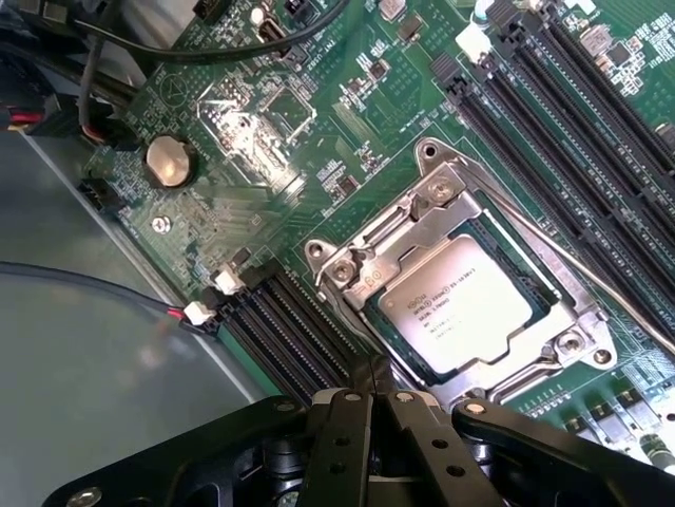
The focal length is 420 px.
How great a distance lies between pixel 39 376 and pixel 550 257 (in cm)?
16.6

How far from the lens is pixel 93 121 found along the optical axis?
150mm

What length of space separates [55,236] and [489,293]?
0.538ft

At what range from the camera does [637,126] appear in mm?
127

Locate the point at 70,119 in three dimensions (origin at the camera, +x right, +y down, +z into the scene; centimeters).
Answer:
(-9.6, -5.0, 14.8)

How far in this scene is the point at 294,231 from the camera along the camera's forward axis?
166 millimetres

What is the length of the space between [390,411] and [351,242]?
6.8cm

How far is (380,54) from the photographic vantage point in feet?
0.470

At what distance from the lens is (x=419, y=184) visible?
0.475 ft

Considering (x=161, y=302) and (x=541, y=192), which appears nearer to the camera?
(x=541, y=192)

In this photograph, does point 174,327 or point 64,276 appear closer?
point 64,276

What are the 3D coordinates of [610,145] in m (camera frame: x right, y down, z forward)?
(0.086, -0.036, 0.130)

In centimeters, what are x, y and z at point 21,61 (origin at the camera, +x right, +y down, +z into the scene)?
(-14.6, -9.1, 19.1)

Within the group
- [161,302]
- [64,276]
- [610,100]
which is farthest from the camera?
[161,302]

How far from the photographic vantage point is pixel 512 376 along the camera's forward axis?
0.496 ft

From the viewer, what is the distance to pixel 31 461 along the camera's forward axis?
107 mm

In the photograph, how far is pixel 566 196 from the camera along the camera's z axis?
0.446 ft

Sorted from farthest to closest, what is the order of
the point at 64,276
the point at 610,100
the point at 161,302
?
the point at 161,302, the point at 64,276, the point at 610,100

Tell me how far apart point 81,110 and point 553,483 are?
0.176 meters

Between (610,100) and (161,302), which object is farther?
(161,302)

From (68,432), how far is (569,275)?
164 millimetres

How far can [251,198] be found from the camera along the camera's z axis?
0.167m

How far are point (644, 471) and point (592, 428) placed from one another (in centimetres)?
8.5
